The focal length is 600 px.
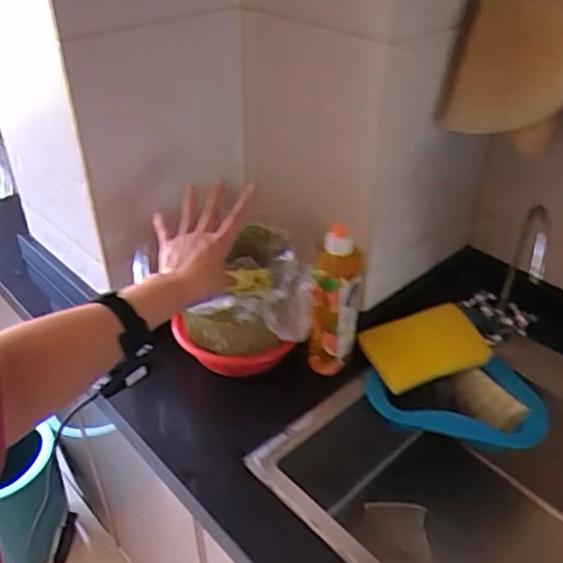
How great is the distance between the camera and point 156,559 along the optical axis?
129.3cm

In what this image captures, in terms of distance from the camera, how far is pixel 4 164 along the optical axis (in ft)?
4.13

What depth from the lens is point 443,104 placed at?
857mm

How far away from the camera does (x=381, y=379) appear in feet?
2.59

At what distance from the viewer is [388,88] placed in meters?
0.73

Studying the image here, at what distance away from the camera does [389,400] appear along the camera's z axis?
781mm

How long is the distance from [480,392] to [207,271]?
0.41m

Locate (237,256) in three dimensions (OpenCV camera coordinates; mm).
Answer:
(-61, -35, 840)

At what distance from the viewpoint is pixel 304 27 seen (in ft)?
2.29

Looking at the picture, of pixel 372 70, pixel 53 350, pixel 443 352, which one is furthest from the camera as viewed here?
pixel 443 352

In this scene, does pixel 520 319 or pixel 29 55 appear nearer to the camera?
pixel 29 55

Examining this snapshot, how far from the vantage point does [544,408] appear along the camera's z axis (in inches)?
30.74

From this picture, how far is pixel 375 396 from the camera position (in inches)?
31.00

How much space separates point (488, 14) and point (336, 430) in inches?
23.66

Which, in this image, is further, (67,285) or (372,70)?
(67,285)

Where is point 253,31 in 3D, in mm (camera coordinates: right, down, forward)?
(-36, -324, 781)

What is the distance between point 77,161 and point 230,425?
40.3 centimetres

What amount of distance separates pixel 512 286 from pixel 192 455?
0.51 meters

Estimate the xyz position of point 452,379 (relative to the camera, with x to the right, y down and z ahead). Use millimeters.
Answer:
(234, 135, 825)

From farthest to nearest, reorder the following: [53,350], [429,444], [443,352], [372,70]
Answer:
[429,444], [443,352], [372,70], [53,350]

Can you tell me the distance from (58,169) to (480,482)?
74.9 cm

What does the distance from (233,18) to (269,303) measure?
0.38 meters
